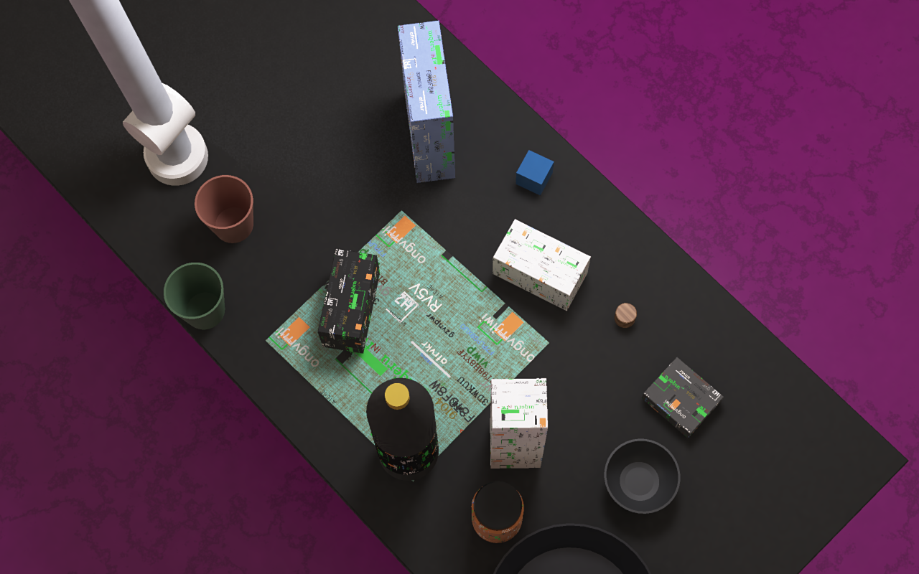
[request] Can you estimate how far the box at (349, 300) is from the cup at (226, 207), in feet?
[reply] 0.9
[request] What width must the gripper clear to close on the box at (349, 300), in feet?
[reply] 0.2
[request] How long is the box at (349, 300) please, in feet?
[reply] 0.5
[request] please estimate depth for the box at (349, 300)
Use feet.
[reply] 6.9
